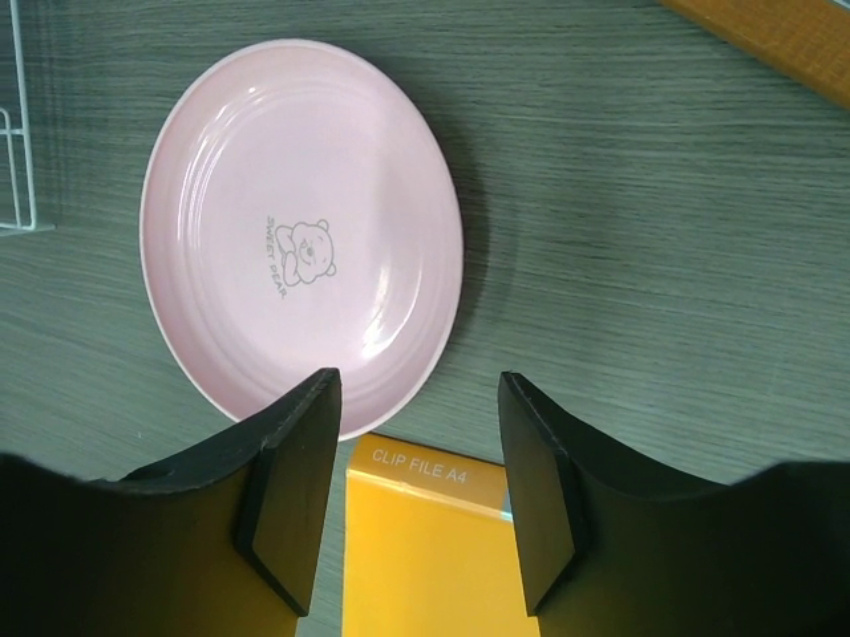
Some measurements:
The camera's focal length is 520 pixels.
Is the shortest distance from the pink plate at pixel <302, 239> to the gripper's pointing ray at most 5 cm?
no
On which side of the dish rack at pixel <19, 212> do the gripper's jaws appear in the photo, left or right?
right
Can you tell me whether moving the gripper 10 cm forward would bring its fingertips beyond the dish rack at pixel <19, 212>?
no
